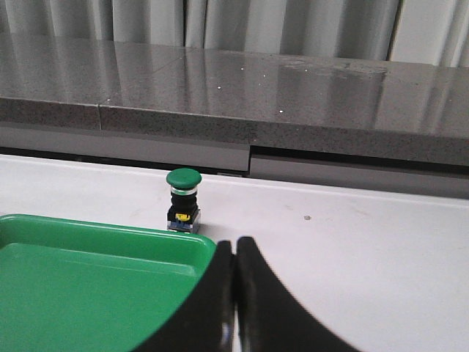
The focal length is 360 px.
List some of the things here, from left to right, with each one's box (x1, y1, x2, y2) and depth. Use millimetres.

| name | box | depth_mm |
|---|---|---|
| green tray | [0, 215, 215, 351] | 341 |
| black bottle green cap | [166, 168, 202, 189] | 386 |

